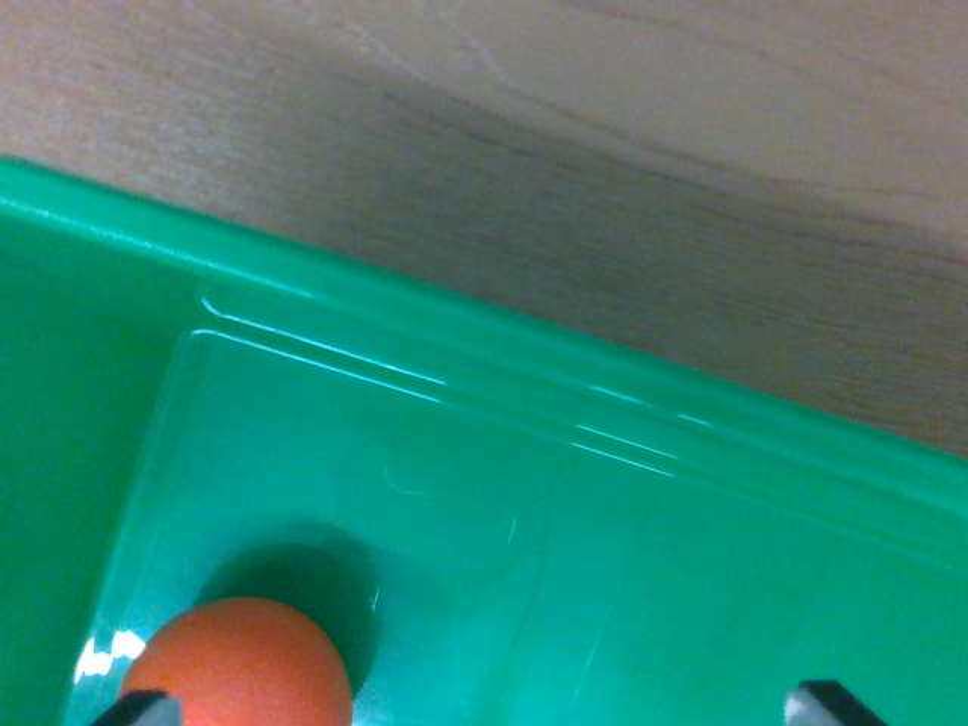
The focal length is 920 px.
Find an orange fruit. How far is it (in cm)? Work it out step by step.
Location: (244, 661)
Opposite edges: (133, 661), (341, 661)
Apparent span = 341 − 133 = 208 px
Physical span ≈ 6.2 cm
Distance = focal length × physical span ÷ apparent span = 920 × 6.2 ÷ 208 = 27.4 cm
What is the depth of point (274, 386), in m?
0.33
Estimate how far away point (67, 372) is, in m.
0.27
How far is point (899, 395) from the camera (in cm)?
33.4
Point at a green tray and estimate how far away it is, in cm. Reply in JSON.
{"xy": [536, 522], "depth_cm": 33.3}
